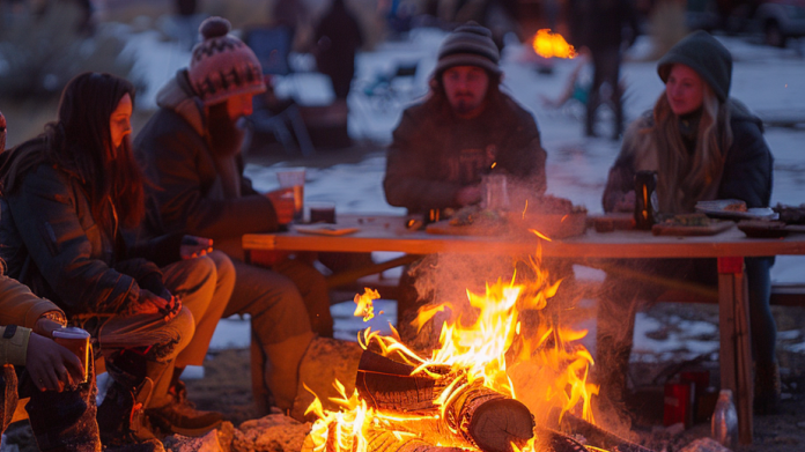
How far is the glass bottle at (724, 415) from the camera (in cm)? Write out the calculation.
Opposite edges: (725, 388), (725, 446)
Actual span ≈ 22.4 cm
Span in pixels = 446 - 388 = 58 px
Focal length ≈ 1020 px
Distance = focal length × actual span / span in pixels = 1020 × 22.4 / 58 = 393.9 cm
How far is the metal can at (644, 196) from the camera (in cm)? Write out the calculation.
Opposite edges: (645, 170), (645, 229)
Actual span ≈ 24.5 cm
Span in pixels = 229 - 170 = 59 px
Distance = focal length × actual span / span in pixels = 1020 × 24.5 / 59 = 423.6 cm
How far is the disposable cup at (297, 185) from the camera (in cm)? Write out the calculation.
Opposite edges: (298, 167), (298, 220)
Actual span ≈ 23.0 cm
Span in pixels = 220 - 167 = 53 px
Distance = focal length × actual span / span in pixels = 1020 × 23.0 / 53 = 442.6 cm
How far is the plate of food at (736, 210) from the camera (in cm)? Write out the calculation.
Opposite edges: (696, 210), (773, 210)
Actual span ≈ 32.5 cm
Span in pixels = 773 - 696 = 77 px
Distance = focal length × actual span / span in pixels = 1020 × 32.5 / 77 = 430.5 cm
